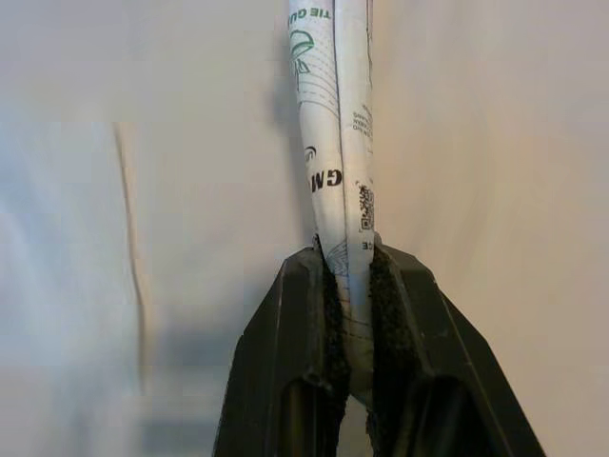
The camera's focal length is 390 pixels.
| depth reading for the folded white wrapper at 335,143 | 0.085m |
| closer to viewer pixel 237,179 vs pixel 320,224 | pixel 320,224 |
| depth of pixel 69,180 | 0.149m |
